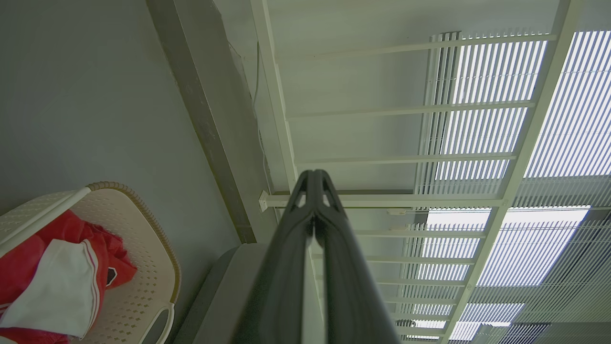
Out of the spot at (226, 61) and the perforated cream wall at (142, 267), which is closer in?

The perforated cream wall at (142, 267)

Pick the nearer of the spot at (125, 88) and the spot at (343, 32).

The spot at (125, 88)

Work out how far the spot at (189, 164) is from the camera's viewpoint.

27.2 inches

